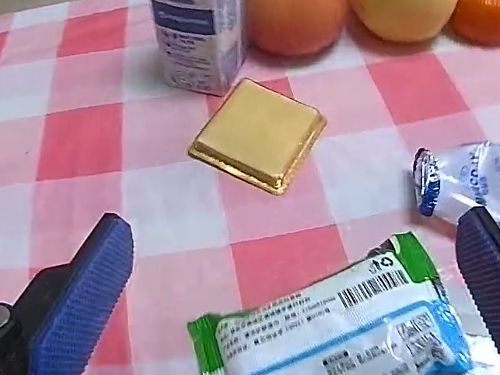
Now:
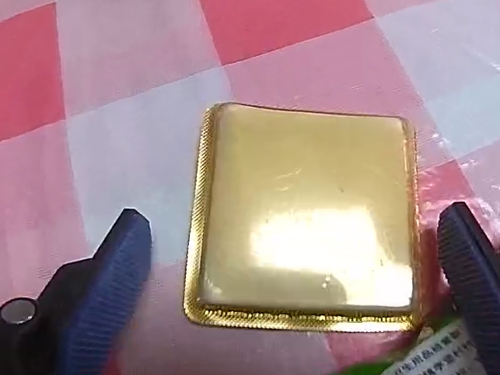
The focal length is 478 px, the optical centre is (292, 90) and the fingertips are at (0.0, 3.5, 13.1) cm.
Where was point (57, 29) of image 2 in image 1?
[121, 119]
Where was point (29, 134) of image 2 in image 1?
[98, 175]
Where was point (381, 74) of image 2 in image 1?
[304, 171]
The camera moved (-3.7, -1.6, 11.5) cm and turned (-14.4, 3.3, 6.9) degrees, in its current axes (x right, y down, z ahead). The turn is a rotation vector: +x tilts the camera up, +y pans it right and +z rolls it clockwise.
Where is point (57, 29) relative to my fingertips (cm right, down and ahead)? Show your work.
In image 1: (121, 119)
Lens distortion: too large to triangulate
Depth by eye ≈ 16.6 cm
Right of the camera ≈ -9.0 cm
Down from the camera ≈ -2.3 cm
From the fingertips = (right, down, depth) - fingertips = (-9.0, -2.3, 16.6) - (0.0, 3.5, 13.1) = (-9.0, -5.8, 3.5) cm
Between the fingers? no
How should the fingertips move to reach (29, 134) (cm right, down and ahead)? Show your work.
In image 1: (98, 175)
Lens distortion: too large to triangulate
Depth by eye ≈ 14.3 cm
Right of the camera ≈ -8.9 cm
Down from the camera ≈ 1.5 cm
From the fingertips = (right, down, depth) - fingertips = (-8.9, 1.5, 14.3) - (0.0, 3.5, 13.1) = (-8.9, -2.0, 1.2) cm
Between the fingers? no
